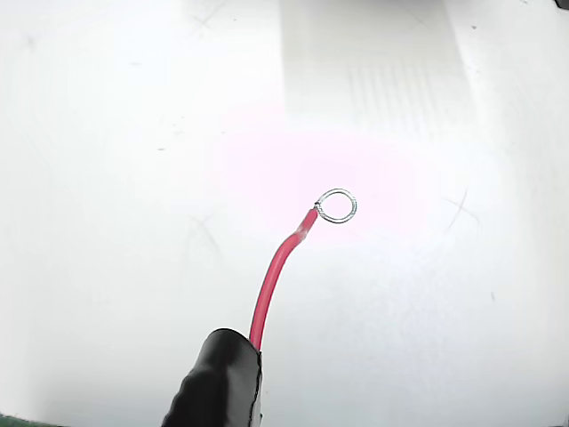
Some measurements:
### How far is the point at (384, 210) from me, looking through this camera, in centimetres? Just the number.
25.5

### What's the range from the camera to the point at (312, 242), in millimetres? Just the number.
250

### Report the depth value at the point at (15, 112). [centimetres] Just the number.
28.3

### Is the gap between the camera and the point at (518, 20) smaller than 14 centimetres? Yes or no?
No.

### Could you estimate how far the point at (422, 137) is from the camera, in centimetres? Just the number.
26.9

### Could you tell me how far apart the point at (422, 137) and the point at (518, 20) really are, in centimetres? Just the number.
10.3

